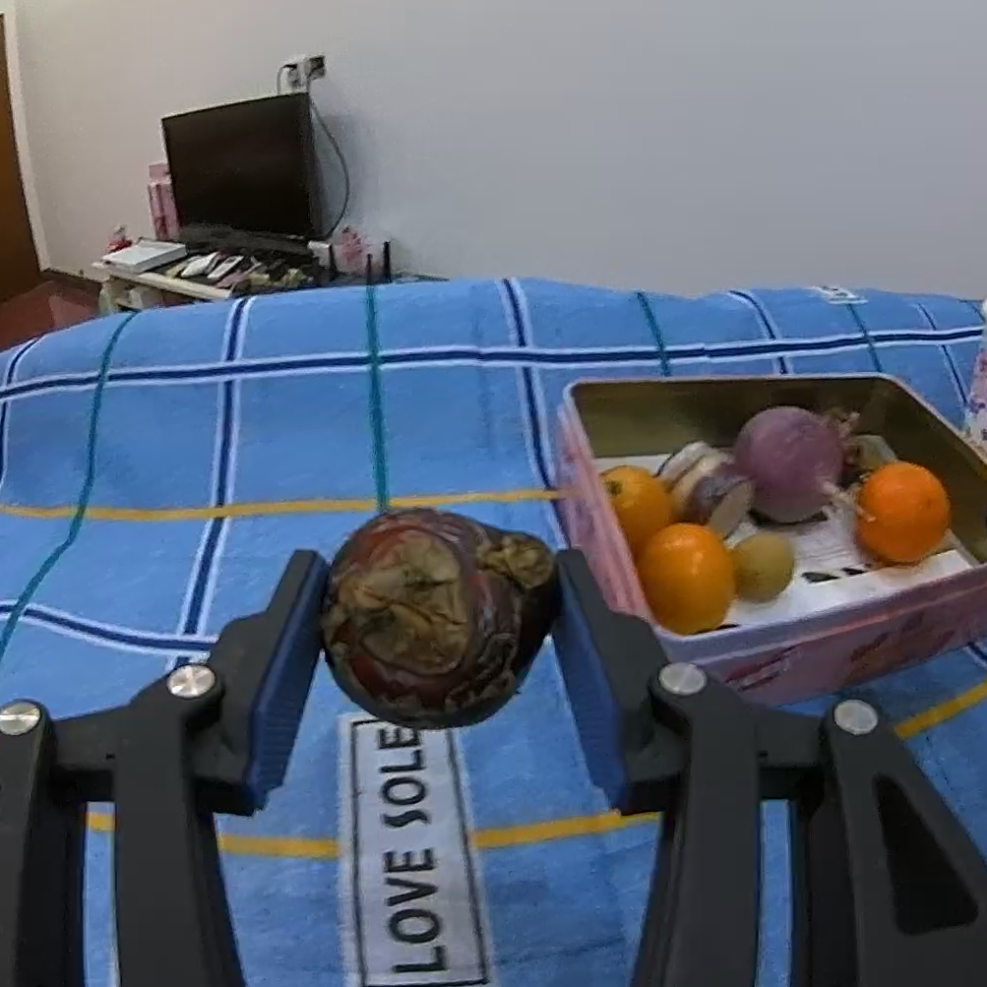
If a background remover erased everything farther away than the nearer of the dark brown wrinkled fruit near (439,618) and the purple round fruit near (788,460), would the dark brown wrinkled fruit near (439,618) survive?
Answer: yes
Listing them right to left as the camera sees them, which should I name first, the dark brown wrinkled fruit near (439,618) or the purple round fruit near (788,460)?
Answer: the purple round fruit
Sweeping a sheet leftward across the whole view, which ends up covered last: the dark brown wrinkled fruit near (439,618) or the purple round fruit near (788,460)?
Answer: the dark brown wrinkled fruit
